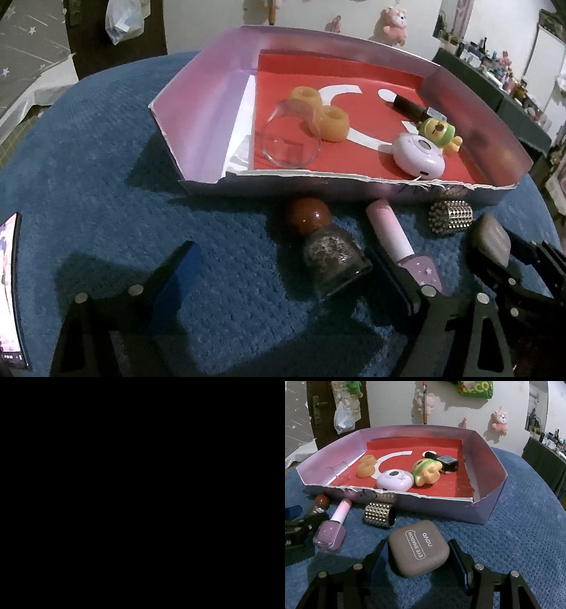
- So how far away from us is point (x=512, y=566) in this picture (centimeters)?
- 9.7 cm
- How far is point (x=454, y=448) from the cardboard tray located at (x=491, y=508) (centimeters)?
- 21.7 cm
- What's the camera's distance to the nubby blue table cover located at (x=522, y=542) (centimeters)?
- 11.8 cm
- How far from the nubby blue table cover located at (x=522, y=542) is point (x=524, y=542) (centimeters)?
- 0.4 cm
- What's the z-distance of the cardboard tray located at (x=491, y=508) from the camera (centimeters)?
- 12.3 cm
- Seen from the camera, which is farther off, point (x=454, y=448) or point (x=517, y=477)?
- point (x=454, y=448)
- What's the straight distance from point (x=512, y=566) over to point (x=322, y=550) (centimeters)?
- 21.5 cm
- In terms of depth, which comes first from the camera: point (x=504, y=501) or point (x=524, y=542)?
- point (x=524, y=542)
